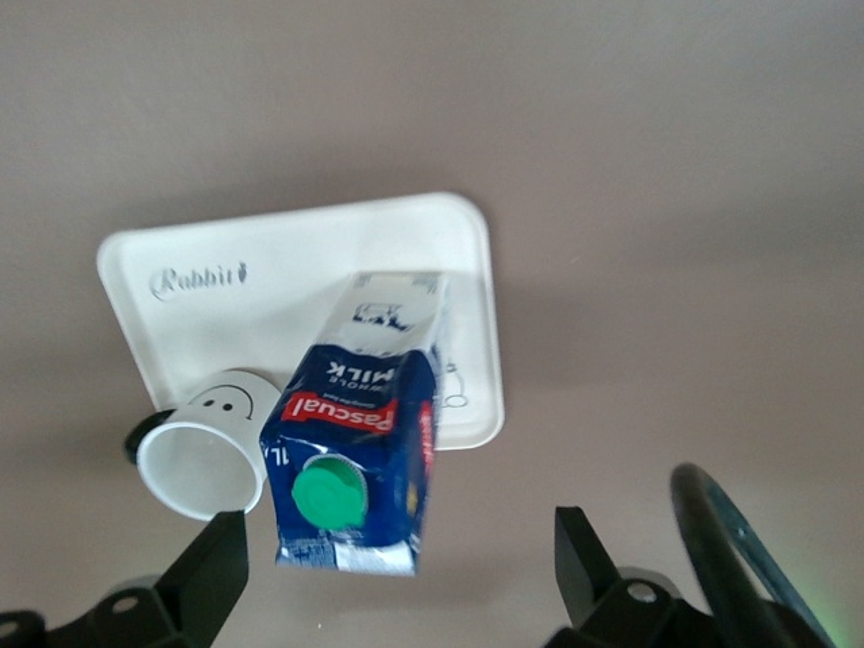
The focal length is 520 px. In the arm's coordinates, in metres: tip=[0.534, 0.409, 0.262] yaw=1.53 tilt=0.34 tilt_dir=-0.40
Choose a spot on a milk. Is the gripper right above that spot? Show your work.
Milk: pixel (359, 440)
Where the gripper would land: (458, 264)
Gap right in the picture ≈ -0.031 m
Gap up in the picture ≈ -0.022 m
Picture right, in the arm's axes = (cos(yaw), sin(yaw)) = (cos(1.53), sin(1.53)) = (0.041, 0.999)
Picture up, in the arm's axes = (-sin(yaw), cos(yaw)) = (-0.999, 0.041)
Move = gap right × picture right + gap up × picture up = -0.031 × (0.041, 0.999) + (-0.022) × (-0.999, 0.041) = (0.021, -0.032) m
Goal = tip + move = (0.534, 0.409) + (0.021, -0.032) = (0.555, 0.377) m
Distance to move = √(0.021² + (-0.032)²) = 0.038 m
Lined up (within 0.02 m)? 0.038 ≥ 0.02, so no
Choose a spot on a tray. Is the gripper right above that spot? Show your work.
Tray: pixel (270, 270)
Where the gripper would land: (458, 264)
Gap right in the picture ≈ -0.149 m
Gap up in the picture ≈ -0.009 m
Picture right, in the arm's axes = (cos(yaw), sin(yaw)) = (cos(1.53), sin(1.53)) = (0.041, 0.999)
Picture up, in the arm's axes = (-sin(yaw), cos(yaw)) = (-0.999, 0.041)
Move = gap right × picture right + gap up × picture up = -0.149 × (0.041, 0.999) + (-0.009) × (-0.999, 0.041) = (0.003, -0.149) m
Goal = tip + move = (0.534, 0.409) + (0.003, -0.149) = (0.537, 0.260) m
Distance to move = √(0.003² + (-0.149)²) = 0.149 m
Lined up (within 0.02 m)? 0.149 ≥ 0.02, so no
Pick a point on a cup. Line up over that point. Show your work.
Cup: pixel (203, 461)
Where the gripper would land: (458, 264)
Gap right in the picture ≈ -0.209 m
Gap up in the picture ≈ -0.161 m
Picture right, in the arm's axes = (cos(yaw), sin(yaw)) = (cos(1.53), sin(1.53)) = (0.041, 0.999)
Picture up, in the arm's axes = (-sin(yaw), cos(yaw)) = (-0.999, 0.041)
Move = gap right × picture right + gap up × picture up = -0.209 × (0.041, 0.999) + (-0.161) × (-0.999, 0.041) = (0.152, -0.215) m
Goal = tip + move = (0.534, 0.409) + (0.152, -0.215) = (0.686, 0.194) m
Distance to move = √(0.152² + (-0.215)²) = 0.263 m
Lined up before moving (within 0.02 m)? 0.263 ≥ 0.02, so no
